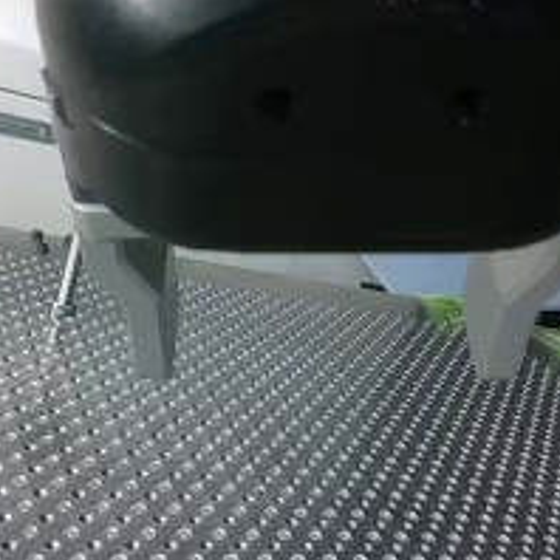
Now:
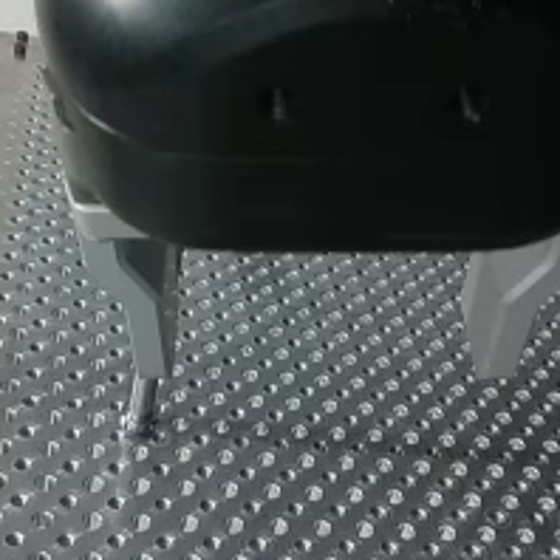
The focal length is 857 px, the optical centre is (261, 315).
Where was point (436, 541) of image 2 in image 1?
out of view
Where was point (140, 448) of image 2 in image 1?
out of view
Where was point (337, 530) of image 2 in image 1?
out of view
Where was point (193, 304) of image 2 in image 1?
out of view
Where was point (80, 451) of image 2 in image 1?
out of view
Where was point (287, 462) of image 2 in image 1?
out of view
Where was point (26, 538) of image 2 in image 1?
out of view
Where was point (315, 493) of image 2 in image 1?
out of view
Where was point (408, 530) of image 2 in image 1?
out of view
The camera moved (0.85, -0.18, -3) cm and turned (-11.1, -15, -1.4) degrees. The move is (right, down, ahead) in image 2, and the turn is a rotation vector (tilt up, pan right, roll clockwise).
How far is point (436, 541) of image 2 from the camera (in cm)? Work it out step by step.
Same point in image 1: out of view, so can't triangulate
Depth by eye ≈ 39.1 cm
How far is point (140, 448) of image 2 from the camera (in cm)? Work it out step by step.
Same point in image 1: out of view, so can't triangulate
Depth by eye ≈ 40.0 cm
